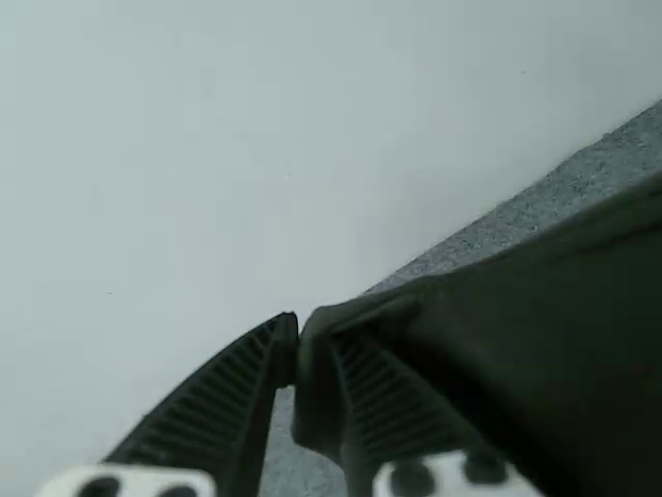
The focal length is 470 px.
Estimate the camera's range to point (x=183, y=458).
80 millimetres.
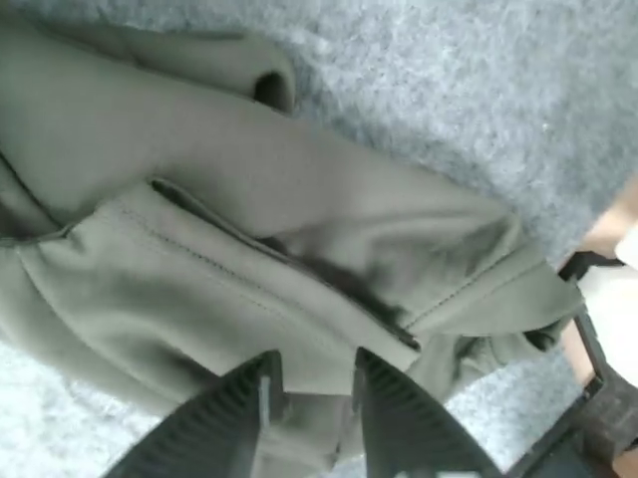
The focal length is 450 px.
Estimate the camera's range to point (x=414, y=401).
90 millimetres.
